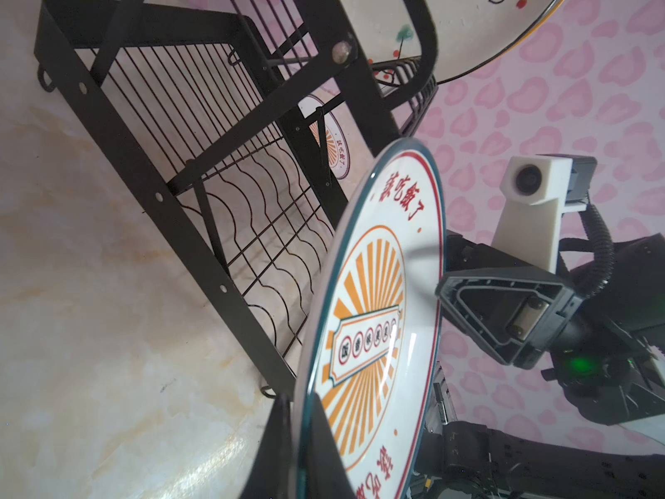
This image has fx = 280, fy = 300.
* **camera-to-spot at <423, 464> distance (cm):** 49.2
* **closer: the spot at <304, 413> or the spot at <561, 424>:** spot at <304, 413>
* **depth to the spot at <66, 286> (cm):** 20.0
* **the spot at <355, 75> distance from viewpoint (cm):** 14.1
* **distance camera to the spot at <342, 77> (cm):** 14.3
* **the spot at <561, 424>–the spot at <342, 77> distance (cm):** 89.5
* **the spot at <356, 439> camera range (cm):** 14.9
